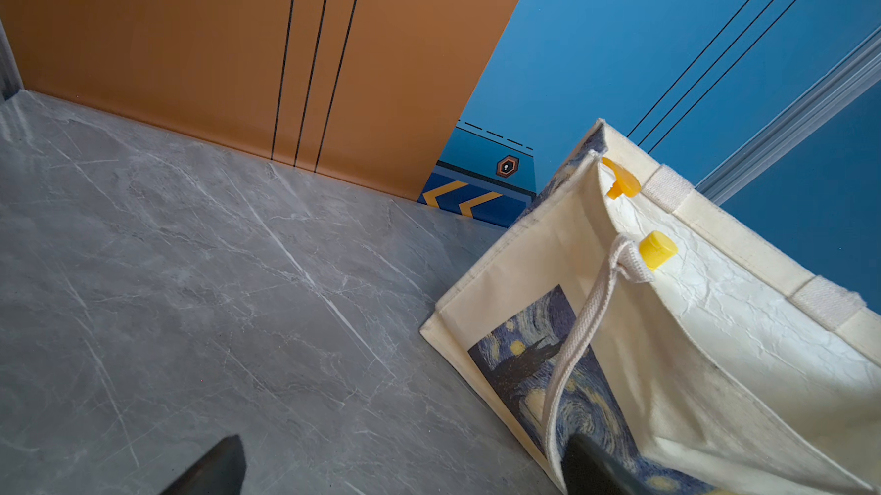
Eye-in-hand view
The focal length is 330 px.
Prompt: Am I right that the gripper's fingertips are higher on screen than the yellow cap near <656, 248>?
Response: no

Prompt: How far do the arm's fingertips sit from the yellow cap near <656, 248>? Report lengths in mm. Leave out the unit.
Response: 335

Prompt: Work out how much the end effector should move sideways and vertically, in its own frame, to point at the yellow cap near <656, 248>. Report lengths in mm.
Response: 240 right; 43 down

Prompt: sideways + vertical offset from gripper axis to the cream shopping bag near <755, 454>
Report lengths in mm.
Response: 194 right; 83 down

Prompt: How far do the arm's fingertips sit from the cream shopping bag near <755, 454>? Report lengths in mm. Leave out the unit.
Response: 219

